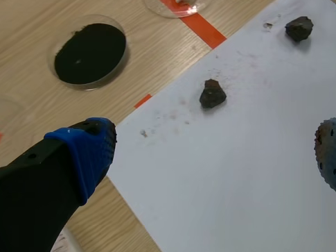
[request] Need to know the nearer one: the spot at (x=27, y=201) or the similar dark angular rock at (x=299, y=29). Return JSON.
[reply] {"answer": "spot at (x=27, y=201)"}
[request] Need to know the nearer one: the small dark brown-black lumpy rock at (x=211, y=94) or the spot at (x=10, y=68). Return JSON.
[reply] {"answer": "small dark brown-black lumpy rock at (x=211, y=94)"}
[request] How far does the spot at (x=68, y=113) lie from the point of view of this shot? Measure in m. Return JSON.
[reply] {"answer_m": 0.292}
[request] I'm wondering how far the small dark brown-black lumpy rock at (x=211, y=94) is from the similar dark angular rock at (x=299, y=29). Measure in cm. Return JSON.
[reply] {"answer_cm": 11.3}
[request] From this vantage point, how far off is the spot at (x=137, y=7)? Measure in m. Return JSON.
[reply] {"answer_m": 0.327}
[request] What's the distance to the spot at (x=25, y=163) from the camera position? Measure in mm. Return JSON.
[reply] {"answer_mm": 78}
